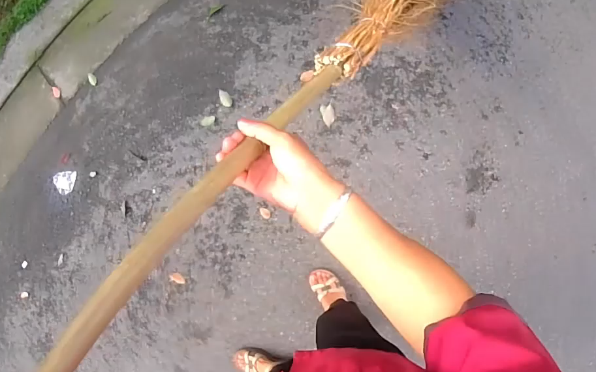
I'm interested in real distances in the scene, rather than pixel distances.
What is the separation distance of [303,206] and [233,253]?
925 millimetres

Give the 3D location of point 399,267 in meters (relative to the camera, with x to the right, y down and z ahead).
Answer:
(0.097, 0.077, 0.370)

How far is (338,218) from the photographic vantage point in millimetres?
398

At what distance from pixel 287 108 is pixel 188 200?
18.7 cm

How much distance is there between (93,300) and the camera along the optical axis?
0.280 m

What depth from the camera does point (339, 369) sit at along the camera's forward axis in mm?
457

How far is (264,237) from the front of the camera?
1.308 metres

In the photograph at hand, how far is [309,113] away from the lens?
1310 millimetres

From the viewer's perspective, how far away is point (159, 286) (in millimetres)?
1297

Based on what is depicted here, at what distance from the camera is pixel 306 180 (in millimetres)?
403

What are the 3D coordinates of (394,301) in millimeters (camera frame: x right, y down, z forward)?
(93, 111, 371)

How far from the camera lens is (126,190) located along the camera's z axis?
1.322 metres

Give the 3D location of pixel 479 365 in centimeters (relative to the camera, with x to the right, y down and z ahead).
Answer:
(12.8, 12.4, 24.3)

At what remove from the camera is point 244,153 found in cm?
43.3

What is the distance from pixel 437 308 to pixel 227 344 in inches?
42.56
